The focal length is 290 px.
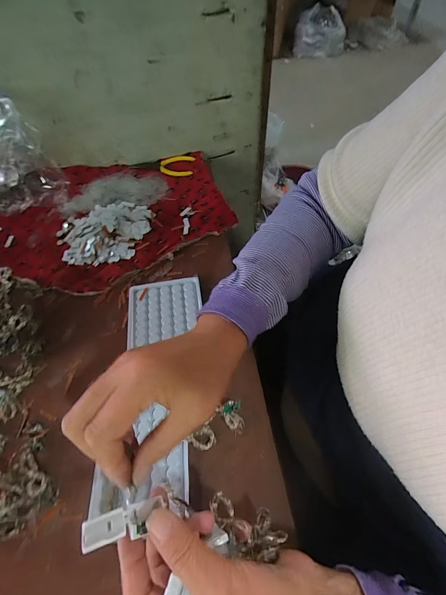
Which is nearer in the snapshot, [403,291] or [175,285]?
[403,291]

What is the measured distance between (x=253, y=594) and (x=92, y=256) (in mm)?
410

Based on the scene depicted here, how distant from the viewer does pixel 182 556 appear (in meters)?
0.186

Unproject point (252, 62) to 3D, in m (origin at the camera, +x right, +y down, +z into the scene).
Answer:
(0.049, -0.392, 0.483)

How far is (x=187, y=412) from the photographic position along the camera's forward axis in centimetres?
20.4

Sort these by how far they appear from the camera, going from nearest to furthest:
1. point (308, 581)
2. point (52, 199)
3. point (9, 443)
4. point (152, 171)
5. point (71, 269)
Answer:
point (308, 581) → point (9, 443) → point (71, 269) → point (52, 199) → point (152, 171)

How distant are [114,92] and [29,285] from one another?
1.088ft

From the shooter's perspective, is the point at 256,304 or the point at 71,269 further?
the point at 71,269

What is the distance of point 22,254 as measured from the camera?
0.444m

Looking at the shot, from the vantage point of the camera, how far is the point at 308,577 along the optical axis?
7.57 inches

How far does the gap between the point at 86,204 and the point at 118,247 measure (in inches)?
5.01

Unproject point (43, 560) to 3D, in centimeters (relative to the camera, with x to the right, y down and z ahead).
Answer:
(-16.5, 24.1, 26.5)

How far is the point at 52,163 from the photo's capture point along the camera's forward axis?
51.0 cm

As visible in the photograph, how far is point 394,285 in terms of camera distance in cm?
22.6

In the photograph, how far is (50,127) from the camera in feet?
1.565

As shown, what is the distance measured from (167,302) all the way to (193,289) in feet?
0.128

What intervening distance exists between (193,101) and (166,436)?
508 mm

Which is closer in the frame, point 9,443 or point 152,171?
point 9,443

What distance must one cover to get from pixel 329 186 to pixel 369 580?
33.4 cm

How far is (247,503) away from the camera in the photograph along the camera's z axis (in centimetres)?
27.4

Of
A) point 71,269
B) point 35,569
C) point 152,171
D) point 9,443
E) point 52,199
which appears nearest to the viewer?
point 35,569

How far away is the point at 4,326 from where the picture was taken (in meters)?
0.369

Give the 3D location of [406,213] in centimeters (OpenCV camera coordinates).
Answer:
(14.7, -6.7, 23.2)
